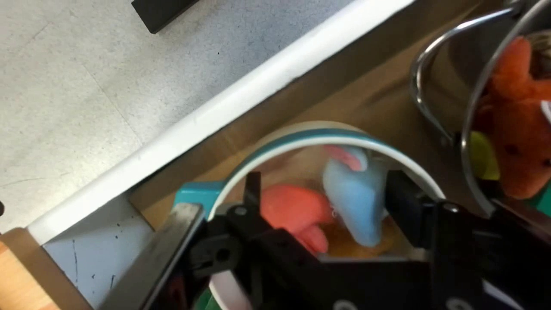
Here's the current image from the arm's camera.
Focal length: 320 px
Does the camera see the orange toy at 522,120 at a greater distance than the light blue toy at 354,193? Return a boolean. False
